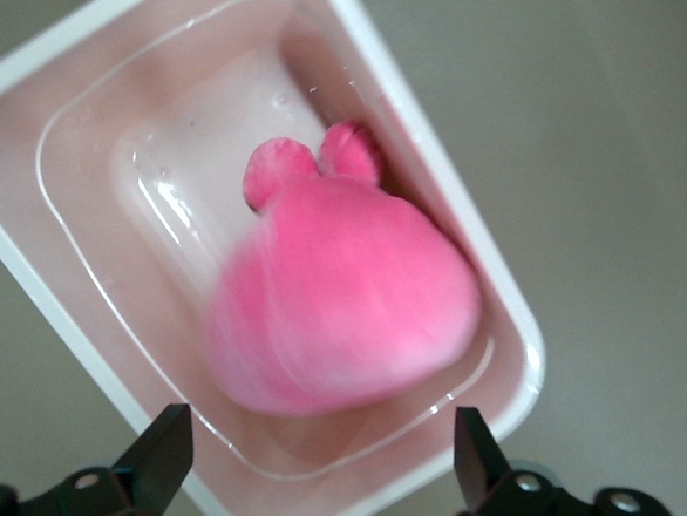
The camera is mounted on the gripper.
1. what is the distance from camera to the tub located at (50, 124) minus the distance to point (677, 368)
about -12.6 cm
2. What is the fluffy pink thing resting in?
A pale plastic tub
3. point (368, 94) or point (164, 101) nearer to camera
point (368, 94)
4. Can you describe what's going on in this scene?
A soft pink plush-looking object with two rounded ear-like bumps sits inside a shiny, pale plastic tub. The tub rests on a plain greyish surface, and two black gripper fingers show at the bottom of the view.
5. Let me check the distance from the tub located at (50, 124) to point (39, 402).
about 25.6 cm
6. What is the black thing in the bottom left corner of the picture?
A gripper finger
